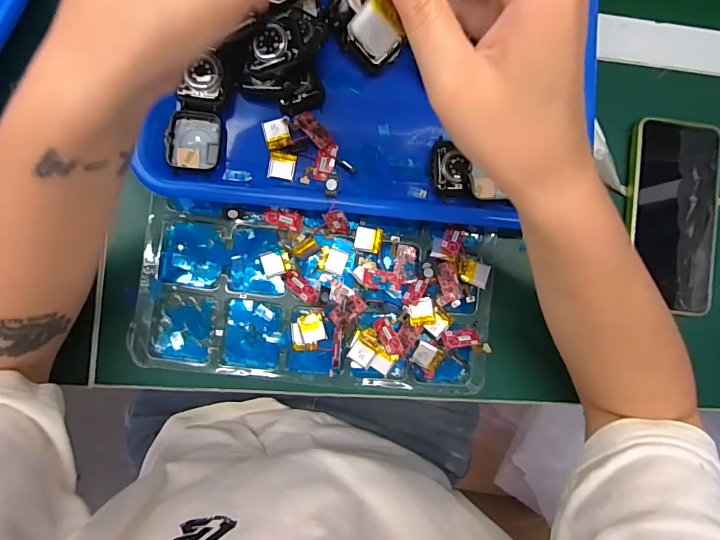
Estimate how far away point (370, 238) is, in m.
0.32
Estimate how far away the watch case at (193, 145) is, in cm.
30.3
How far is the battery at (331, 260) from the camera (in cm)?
32.2
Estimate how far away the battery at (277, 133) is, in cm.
30.8
